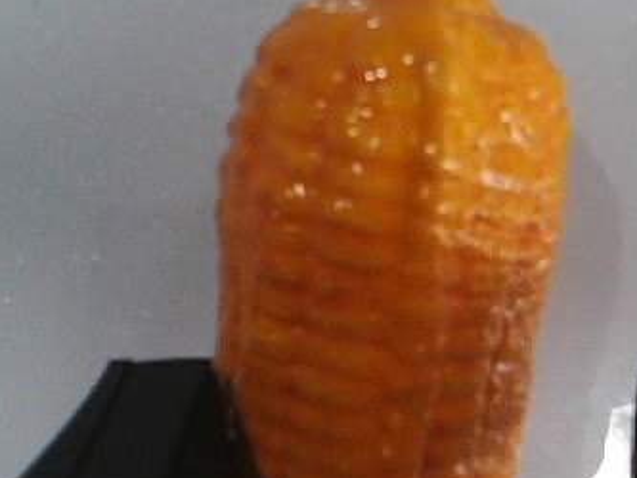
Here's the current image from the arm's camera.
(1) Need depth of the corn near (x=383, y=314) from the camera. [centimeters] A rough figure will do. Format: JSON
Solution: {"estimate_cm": 11}
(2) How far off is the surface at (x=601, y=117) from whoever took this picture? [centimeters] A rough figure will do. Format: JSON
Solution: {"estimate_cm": 15}
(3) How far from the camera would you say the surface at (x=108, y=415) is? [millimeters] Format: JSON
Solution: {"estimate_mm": 102}
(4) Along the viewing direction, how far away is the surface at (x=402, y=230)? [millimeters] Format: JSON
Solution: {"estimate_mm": 107}
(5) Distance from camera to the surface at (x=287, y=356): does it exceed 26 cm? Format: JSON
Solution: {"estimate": false}
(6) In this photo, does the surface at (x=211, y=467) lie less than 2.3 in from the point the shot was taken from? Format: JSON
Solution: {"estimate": false}
